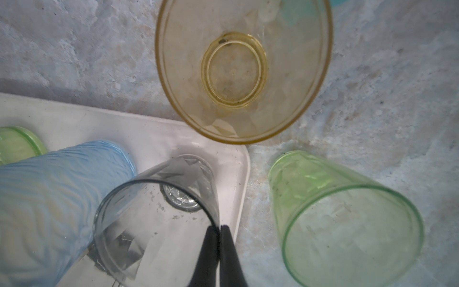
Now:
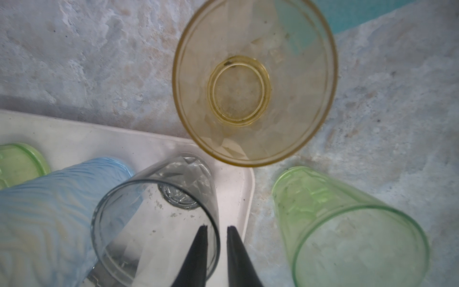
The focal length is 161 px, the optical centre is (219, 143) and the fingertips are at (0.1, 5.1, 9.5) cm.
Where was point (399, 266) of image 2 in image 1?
[394, 251]
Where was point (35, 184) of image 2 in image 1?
[29, 163]
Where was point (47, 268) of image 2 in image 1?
[39, 242]
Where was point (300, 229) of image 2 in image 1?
[292, 210]
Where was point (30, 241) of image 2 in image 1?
[21, 216]
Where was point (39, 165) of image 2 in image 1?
[36, 148]
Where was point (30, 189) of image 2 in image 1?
[24, 168]
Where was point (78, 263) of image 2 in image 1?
[71, 239]
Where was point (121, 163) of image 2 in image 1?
[116, 146]
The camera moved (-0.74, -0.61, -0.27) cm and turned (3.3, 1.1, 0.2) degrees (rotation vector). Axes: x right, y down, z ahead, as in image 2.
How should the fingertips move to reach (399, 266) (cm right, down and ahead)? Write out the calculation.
In image 1: (394, 251)
Lens distortion: small
Without the rotation = (394, 251) rotated by (-3.3, -1.1, -0.2) degrees = (395, 262)
Disparity in x = 395 - 399 = -4 px, too small to triangulate
Depth by eye: about 10.0 cm
Right of the camera: about 11.2 cm
Down from the camera: about 7.1 cm
From the fingertips = (right, down, depth) - fingertips = (11.2, 7.1, 10.0) - (0.1, 5.1, 9.5) = (11.1, 2.0, 0.5) cm
Between the fingers? no
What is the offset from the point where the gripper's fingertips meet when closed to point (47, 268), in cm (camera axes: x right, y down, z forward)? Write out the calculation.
In image 1: (39, 242)
Lens distortion: small
Without the rotation = (39, 242) rotated by (-3.3, -1.1, -0.2) degrees = (25, 258)
Disparity in x = 25 - 47 = -22 px
Pixels from centre = 25 - 219 = -194 px
Depth = (focal length * move right - pixels from centre * move ahead) / disparity = (161 * (-0.74) - (-194) * (-0.27)) / (-22) = (-119.14 - 52.38) / (-22) = -171.52 / (-22) = 7.8 cm
Right of the camera: about -8.3 cm
Down from the camera: about 5.7 cm
From the fingertips = (right, down, depth) - fingertips = (-8.3, 5.7, 7.8) - (0.1, 5.1, 9.5) = (-8.4, 0.6, -1.7) cm
Between the fingers? no
